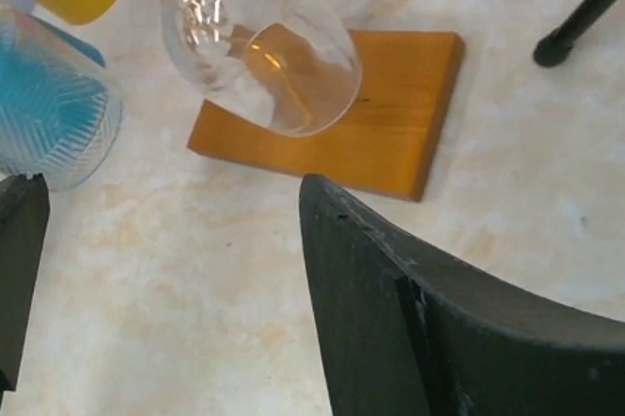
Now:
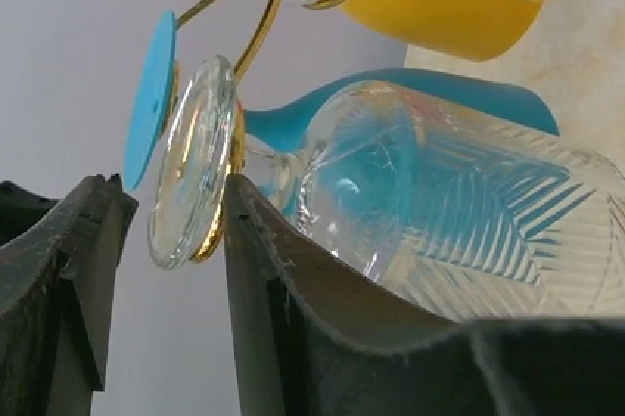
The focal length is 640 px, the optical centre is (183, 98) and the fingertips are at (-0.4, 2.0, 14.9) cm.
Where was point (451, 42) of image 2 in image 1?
[60, 7]
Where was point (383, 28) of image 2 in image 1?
out of view
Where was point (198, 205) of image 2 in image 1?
out of view
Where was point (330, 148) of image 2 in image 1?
out of view
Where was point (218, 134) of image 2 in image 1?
out of view
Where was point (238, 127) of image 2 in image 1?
out of view
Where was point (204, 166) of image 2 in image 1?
out of view
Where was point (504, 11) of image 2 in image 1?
out of view
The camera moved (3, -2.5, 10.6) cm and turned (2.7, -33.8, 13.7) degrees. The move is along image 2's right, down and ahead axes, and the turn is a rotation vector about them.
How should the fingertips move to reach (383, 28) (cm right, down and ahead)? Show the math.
Match in image 1: out of view, so can't triangulate
Depth ≈ 31.4 cm
Right of the camera = (x − centre x) × depth / focal length = (383 − 183) × 31.4 / 640 = 9.8 cm
Down from the camera = (y − centre y) × depth / focal length = (28 − 98) × 31.4 / 640 = -3.4 cm
Offset = (right, down, depth) − fingertips = (9.8, -3.4, 31.4) − (-0.4, 2.0, 14.9) = (10.2, -5.4, 16.5) cm
If I closed now, would that point be between the fingertips? no
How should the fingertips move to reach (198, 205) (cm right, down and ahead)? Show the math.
Match in image 1: out of view, so can't triangulate
Depth ≈ 15.9 cm
Right of the camera = (x − centre x) × depth / focal length = (198 − 183) × 15.9 / 640 = 0.4 cm
Down from the camera = (y − centre y) × depth / focal length = (205 − 98) × 15.9 / 640 = 2.7 cm
Offset = (right, down, depth) − fingertips = (0.4, 2.7, 15.9) − (-0.4, 2.0, 14.9) = (0.8, 0.7, 1.0) cm
If I closed now, would that point be between the fingertips? maybe
